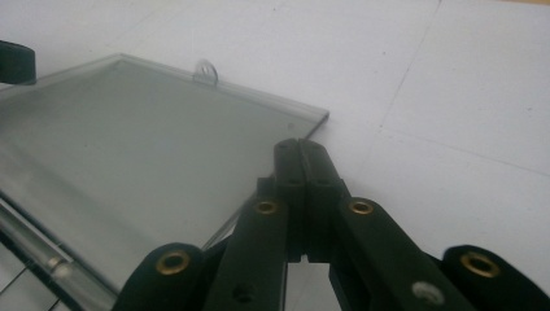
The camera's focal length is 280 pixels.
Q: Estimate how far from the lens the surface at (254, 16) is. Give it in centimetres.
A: Approximately 24.0 cm.
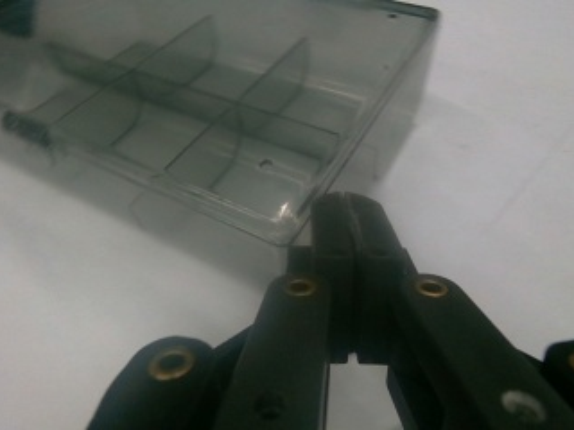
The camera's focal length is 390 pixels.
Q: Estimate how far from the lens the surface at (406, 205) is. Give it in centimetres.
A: Approximately 15.3 cm.
